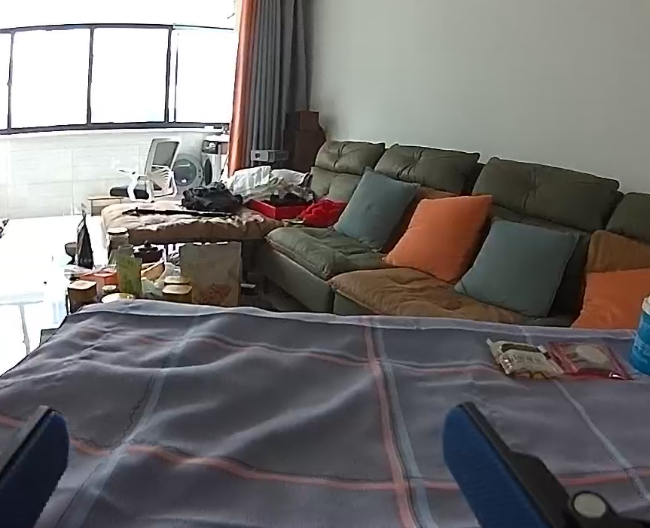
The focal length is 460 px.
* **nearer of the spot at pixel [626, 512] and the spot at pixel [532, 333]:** spot at pixel [626, 512]
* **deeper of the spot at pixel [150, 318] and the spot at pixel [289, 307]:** spot at pixel [289, 307]
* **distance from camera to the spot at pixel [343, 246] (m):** 2.05
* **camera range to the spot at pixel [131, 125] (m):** 4.19
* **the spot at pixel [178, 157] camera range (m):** 3.77
